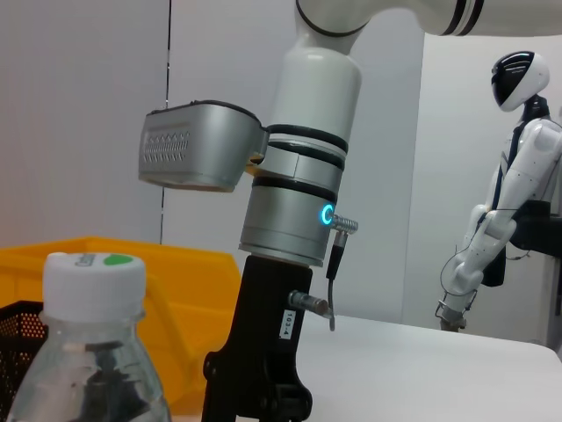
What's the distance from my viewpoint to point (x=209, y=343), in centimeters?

45.6 cm

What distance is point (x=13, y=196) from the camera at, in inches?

25.0 in

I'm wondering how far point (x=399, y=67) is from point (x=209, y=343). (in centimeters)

51.6 cm

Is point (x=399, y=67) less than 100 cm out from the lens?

yes

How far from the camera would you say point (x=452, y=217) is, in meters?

2.503 m

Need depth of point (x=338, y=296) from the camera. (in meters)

0.827 m

